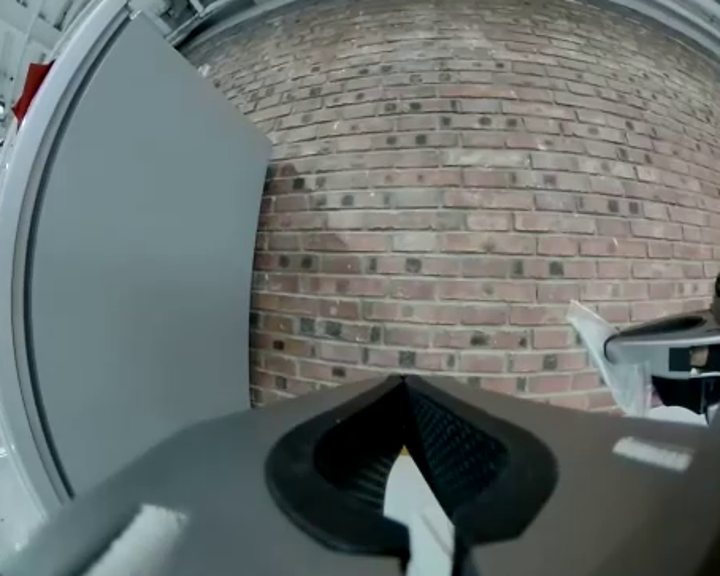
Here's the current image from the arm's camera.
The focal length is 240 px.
Find the distance between point column 346, row 240 and the camera.
=> About 63.6 cm.
depth of point column 273, row 145
=> About 72.4 cm.
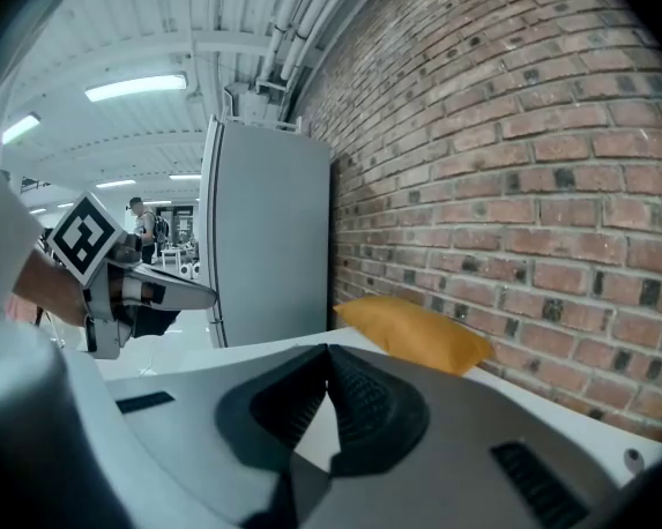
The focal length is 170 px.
Find the distance between point column 467, row 272 and the camera.
=> About 34.4 cm.
depth of point column 284, row 116
=> About 167.1 cm.
